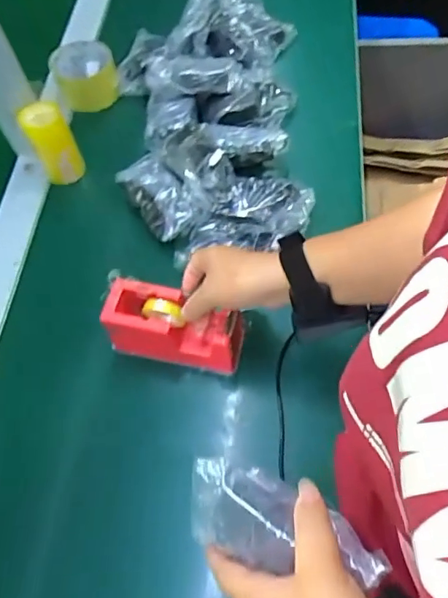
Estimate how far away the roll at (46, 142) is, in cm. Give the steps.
Edge pixels: (31, 103), (75, 182)
Actual size ≈ 11.2 cm
Size in the image = √((75 - 31)² + (182 - 103)²) = 90 px
Focal length ≈ 520 px
Distance = focal length · actual size / size in the image = 520 · 11.2 / 90 = 64.7 cm
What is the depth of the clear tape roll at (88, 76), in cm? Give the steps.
Edge pixels: (84, 40), (85, 113)
Actual size ≈ 10.4 cm
Size in the image = √((85 - 84)² + (113 - 40)²) = 73 px
Distance = focal length · actual size / size in the image = 520 · 10.4 / 73 = 74.1 cm
